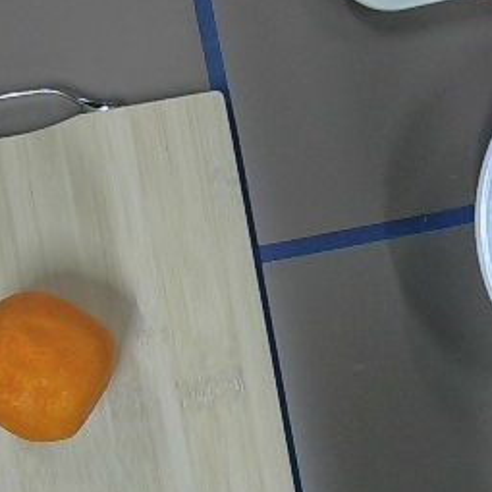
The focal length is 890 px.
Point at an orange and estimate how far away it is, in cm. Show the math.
Pixel: (41, 357)
Edge pixels: (1, 426), (73, 305)
Size in pixels = √((73 - 1)² + (426 - 305)²) = 141 px
Real size ≈ 6.9 cm
Depth = focal length × real size / size in pixels = 890 × 6.9 / 141 = 43.6 cm
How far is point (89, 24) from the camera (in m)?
0.499
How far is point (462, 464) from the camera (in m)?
0.516
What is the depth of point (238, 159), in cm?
50.6
